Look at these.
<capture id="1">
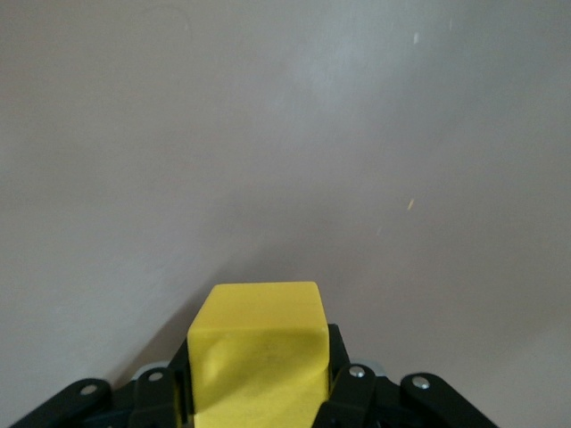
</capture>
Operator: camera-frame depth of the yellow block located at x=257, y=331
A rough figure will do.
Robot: 117 mm
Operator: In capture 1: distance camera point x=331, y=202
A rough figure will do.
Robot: 374 mm
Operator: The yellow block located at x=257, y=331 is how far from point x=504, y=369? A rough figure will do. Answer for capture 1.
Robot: 417 mm
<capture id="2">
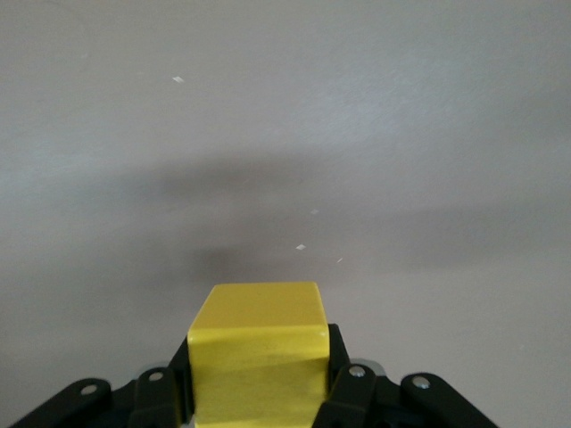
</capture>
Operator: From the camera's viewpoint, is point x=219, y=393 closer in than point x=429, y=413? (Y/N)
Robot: N
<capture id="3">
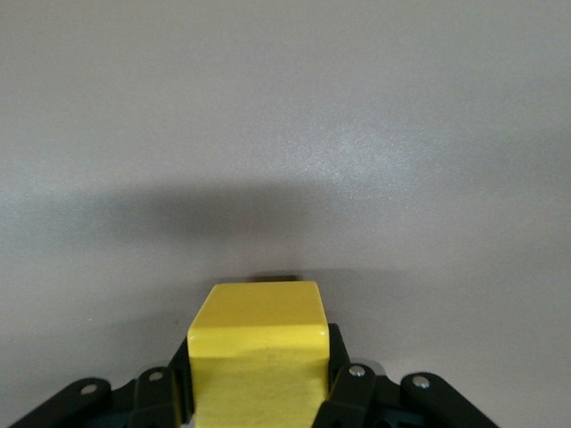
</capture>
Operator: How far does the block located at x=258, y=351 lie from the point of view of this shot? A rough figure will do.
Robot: 121 mm
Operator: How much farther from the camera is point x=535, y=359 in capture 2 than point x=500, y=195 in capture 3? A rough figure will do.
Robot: 132 mm
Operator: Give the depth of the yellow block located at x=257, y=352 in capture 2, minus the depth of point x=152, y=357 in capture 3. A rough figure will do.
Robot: -68 mm
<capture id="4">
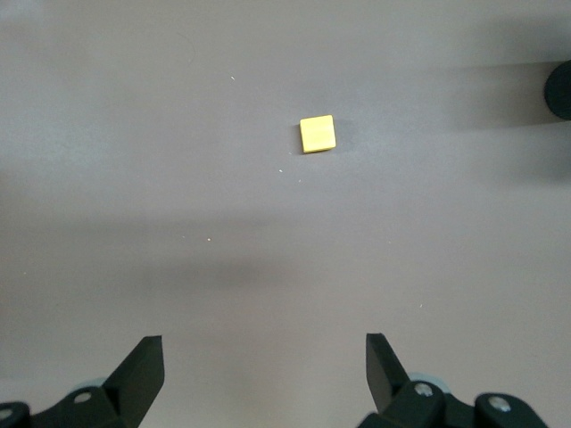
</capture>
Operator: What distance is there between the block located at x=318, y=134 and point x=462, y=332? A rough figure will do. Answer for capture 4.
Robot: 434 mm
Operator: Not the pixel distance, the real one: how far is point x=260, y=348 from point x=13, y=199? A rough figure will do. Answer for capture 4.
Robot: 514 mm
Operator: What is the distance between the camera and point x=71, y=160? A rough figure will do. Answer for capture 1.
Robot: 371 mm
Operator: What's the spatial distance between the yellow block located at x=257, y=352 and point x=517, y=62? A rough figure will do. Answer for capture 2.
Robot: 291 mm
